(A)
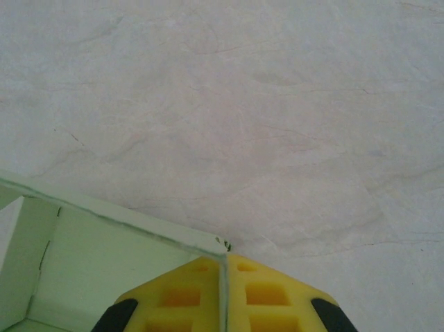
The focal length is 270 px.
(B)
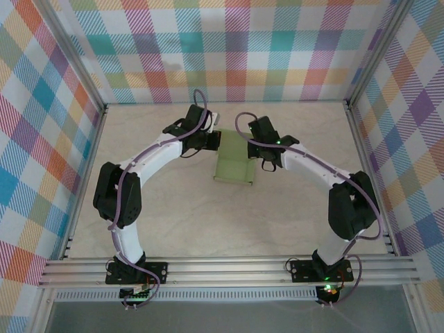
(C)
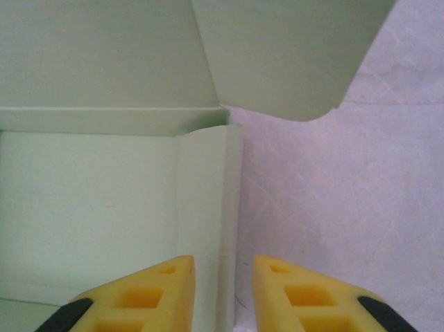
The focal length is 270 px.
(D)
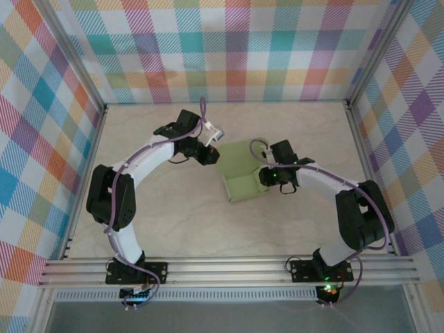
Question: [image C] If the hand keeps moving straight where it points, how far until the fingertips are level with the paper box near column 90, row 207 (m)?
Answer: 0.062 m

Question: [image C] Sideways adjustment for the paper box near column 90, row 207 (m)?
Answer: left 0.076 m

